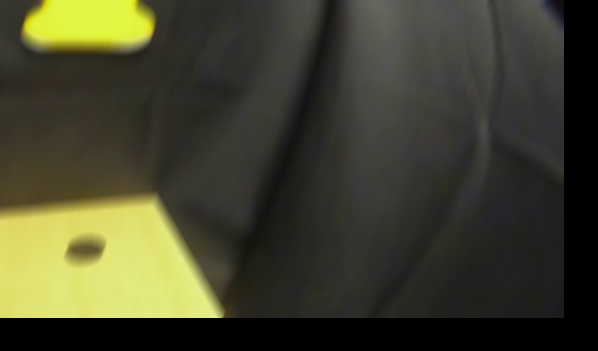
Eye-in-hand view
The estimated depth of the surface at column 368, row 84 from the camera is 0.452 metres.
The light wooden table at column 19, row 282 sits 0.246 metres from the camera.
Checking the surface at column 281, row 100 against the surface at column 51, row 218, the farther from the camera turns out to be the surface at column 281, row 100.
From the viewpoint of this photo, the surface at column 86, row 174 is 0.436 metres away.
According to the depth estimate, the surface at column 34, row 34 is 0.286 metres from the camera.
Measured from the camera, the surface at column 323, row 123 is 0.495 metres away.
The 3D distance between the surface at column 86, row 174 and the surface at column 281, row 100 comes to 0.345 metres.
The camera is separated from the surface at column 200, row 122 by 0.508 metres.
